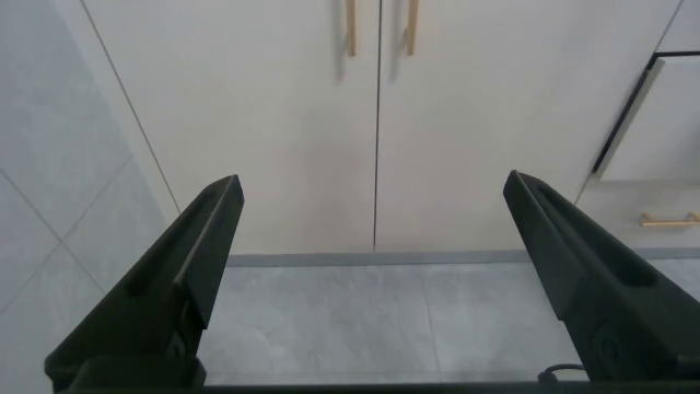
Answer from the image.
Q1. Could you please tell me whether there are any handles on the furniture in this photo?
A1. Yes, there are handles on the furniture.

Q2. Need depth of the spot at pixel <275, 141> from the camera.
A2. 618 millimeters

Q3. what is distance of the grey tiled floor @ <372, 317> to the camera
A3. 840 millimeters

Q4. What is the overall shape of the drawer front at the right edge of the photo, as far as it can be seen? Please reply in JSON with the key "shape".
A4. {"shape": "rectangular"}

Q5. I'm checking: the double cabinet doors @ <377, 142> further than 2000 millimeters from the camera? (Y/N)
A5. N

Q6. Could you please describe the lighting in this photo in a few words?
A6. Dim, soft indoor lighting

Q7. how much further back is the spot at pixel <353, 347> compared to the spot at pixel <92, 153>
A7. 272 millimeters

